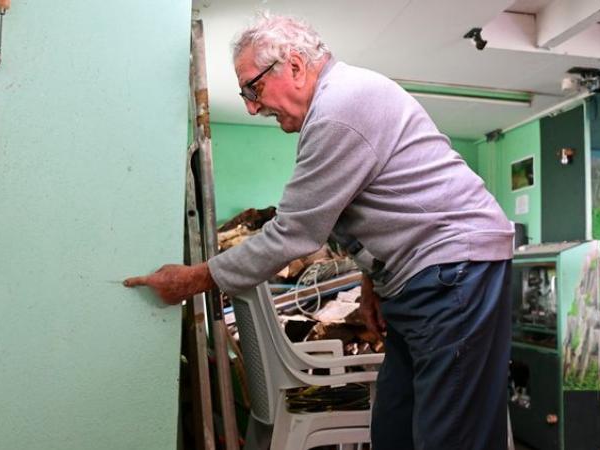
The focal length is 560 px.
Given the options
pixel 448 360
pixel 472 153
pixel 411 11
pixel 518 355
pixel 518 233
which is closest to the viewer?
pixel 448 360

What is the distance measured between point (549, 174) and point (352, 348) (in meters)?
2.49

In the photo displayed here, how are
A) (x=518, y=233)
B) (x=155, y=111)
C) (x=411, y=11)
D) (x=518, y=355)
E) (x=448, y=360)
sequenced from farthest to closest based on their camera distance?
(x=518, y=233) → (x=518, y=355) → (x=411, y=11) → (x=155, y=111) → (x=448, y=360)

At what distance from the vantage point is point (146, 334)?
4.37 ft

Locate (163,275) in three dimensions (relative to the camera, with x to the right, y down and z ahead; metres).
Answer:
(-0.31, 0.12, 1.30)

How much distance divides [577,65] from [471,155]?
1.68 m

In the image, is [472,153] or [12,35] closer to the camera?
[12,35]

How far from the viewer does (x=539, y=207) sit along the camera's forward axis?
13.9 ft

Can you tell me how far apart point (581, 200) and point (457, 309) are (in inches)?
122

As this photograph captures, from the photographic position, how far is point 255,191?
4588 millimetres

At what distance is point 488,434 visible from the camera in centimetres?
114

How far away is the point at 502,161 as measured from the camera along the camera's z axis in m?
4.69

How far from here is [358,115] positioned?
1166 millimetres

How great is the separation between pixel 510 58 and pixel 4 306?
2.93m

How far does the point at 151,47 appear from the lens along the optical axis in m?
1.36

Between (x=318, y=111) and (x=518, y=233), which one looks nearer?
(x=318, y=111)

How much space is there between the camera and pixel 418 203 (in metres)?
1.18

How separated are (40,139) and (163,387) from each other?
641mm

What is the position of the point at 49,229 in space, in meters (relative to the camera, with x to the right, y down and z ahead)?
(-0.57, 0.01, 1.27)

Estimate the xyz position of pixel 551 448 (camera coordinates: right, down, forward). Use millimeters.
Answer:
(1374, 1221, 3089)

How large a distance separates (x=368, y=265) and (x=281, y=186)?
134 inches

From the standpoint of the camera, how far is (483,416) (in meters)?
1.14
